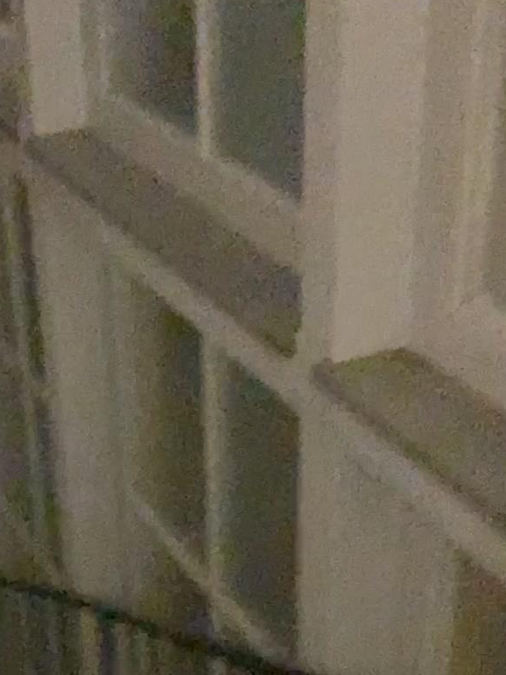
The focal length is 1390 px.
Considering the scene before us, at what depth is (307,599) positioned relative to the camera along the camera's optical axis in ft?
9.91

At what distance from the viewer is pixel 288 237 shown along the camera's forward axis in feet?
10.2

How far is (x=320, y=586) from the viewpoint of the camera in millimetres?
2993

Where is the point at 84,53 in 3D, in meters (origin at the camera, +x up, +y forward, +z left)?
(0.78, 3.93, 0.47)

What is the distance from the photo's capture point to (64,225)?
4167 millimetres

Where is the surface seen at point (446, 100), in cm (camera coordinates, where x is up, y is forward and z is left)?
(40, 245, -32)

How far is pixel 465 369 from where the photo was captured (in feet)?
8.42

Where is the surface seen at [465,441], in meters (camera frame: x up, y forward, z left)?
(-0.18, 2.44, -0.36)

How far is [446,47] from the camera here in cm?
242

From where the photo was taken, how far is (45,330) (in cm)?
438

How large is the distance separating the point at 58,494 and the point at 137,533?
0.35 metres

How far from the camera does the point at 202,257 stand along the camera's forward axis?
3313 millimetres

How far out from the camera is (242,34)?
10.0 feet
